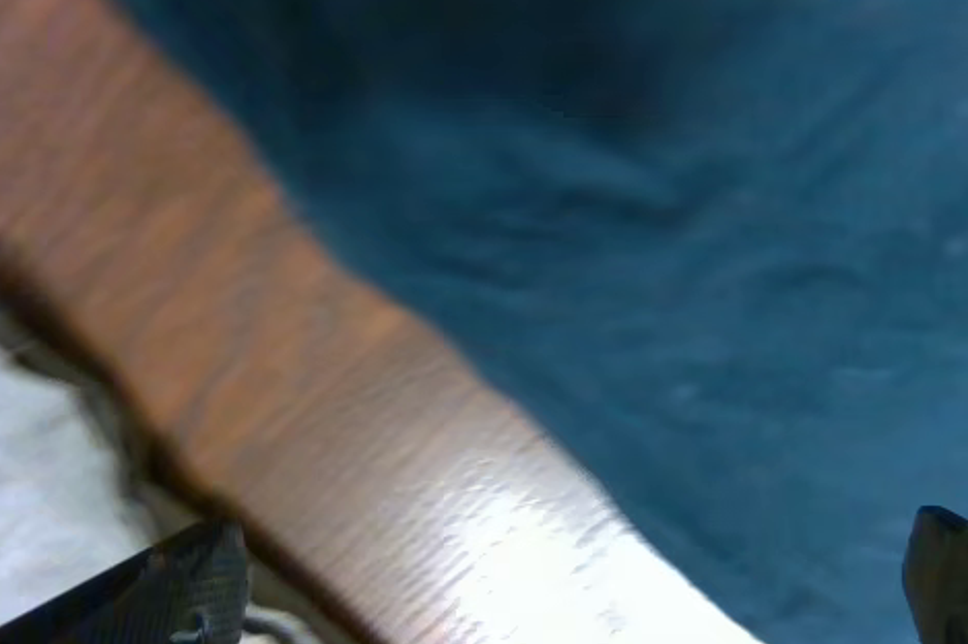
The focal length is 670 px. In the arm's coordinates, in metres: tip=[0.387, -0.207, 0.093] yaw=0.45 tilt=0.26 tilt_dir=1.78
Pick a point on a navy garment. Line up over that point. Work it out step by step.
Navy garment: at (793, 203)
Where the gripper would land: (549, 386)
Offset right in the picture ~ 0.066 m
Offset up in the picture ~ 0.051 m
Picture right, in the arm's axes = (cos(yaw), sin(yaw)) = (cos(0.45), sin(0.45)) = (0.900, 0.435)
Picture up, in the arm's axes = (-sin(yaw), cos(yaw)) = (-0.435, 0.900)
Move = offset right * picture right + offset up * picture up = 0.066 * (0.900, 0.435) + 0.051 * (-0.435, 0.900) = (0.037, 0.075) m
Goal = tip + move = (0.387, -0.207) + (0.037, 0.075) = (0.424, -0.132) m
Distance to move = sqrt(0.037**2 + 0.075**2) = 0.084 m
Already lined up (within 0.02 m)? 0.084 >= 0.02, so no
